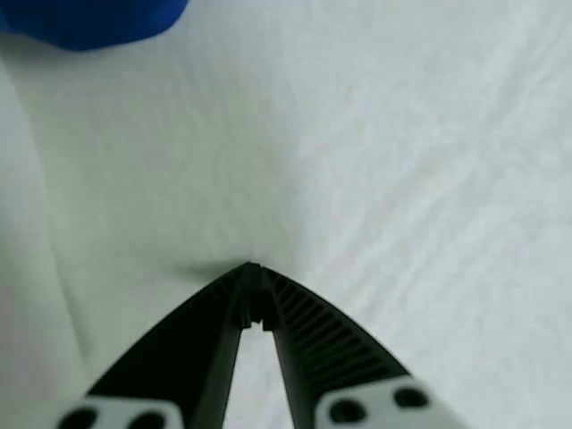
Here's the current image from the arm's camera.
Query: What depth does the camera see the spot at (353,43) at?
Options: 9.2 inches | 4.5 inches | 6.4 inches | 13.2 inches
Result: 4.5 inches
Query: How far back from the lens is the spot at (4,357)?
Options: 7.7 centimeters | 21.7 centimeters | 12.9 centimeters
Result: 12.9 centimeters
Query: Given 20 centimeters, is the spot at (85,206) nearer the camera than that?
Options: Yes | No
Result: Yes
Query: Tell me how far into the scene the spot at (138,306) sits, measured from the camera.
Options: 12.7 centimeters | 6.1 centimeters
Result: 12.7 centimeters
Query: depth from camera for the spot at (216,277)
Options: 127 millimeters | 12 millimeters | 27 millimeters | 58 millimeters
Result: 127 millimeters
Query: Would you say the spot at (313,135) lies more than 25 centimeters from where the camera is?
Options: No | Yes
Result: No
